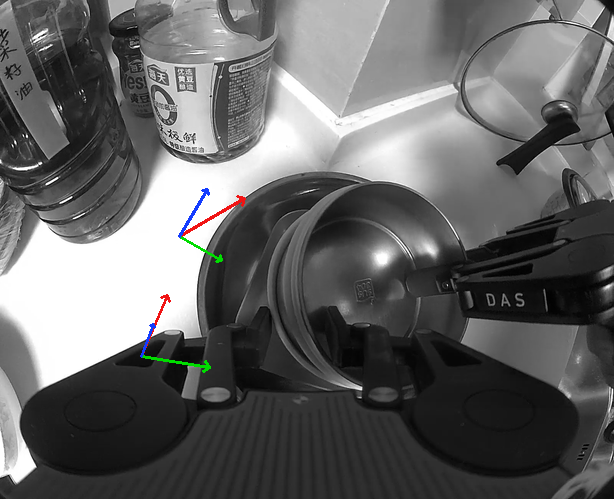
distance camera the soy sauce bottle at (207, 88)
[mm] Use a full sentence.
The distance between the lens and the soy sauce bottle at (207, 88) is 183 mm.
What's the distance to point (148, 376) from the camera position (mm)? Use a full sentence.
From the viewpoint of this photo, point (148, 376) is 62 mm away.
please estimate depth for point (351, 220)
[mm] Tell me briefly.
The scene depth at point (351, 220) is 169 mm.
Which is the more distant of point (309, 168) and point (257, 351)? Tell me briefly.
For point (309, 168) versus point (257, 351), the deeper object is point (309, 168).
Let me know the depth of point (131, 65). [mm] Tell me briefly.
Point (131, 65) appears at a camera distance of 213 mm.
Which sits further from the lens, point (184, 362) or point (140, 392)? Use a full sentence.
Looking at point (140, 392) and point (184, 362), the one further back is point (184, 362).
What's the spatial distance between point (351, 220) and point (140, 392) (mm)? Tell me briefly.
The Euclidean distance from point (351, 220) to point (140, 392) measures 143 mm.
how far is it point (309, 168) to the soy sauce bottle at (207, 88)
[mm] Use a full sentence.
The Euclidean distance from point (309, 168) to the soy sauce bottle at (207, 88) measures 143 mm.
